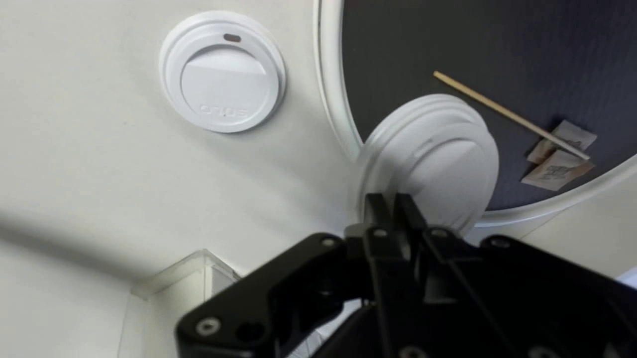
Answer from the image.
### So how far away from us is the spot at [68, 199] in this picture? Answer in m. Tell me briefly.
The spot at [68, 199] lies at roughly 0.305 m from the camera.

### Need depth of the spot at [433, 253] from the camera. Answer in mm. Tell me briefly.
In this image, the depth of the spot at [433, 253] is roughly 115 mm.

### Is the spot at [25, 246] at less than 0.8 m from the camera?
yes

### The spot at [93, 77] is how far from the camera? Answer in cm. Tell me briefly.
The spot at [93, 77] has a depth from the camera of 25.0 cm.

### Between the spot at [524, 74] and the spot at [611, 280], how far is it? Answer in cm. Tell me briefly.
The 3D distance between the spot at [611, 280] and the spot at [524, 74] comes to 25.6 cm.

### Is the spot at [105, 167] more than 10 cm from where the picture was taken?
yes

